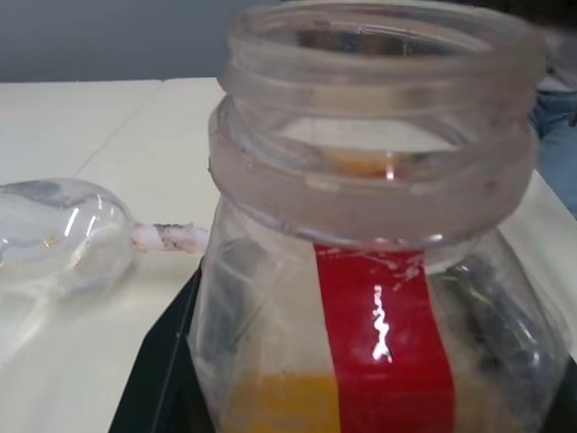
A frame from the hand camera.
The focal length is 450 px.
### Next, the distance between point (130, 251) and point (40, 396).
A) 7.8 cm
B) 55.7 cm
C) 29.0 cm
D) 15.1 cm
A

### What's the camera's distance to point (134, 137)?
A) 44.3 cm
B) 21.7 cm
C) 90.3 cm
A

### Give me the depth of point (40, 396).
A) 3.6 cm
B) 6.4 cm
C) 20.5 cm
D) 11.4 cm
C

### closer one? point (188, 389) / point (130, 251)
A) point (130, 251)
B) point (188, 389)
B

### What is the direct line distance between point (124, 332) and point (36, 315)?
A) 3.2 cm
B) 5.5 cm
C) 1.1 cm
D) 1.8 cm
B

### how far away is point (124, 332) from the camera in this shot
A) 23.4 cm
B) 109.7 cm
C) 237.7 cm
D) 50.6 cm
A

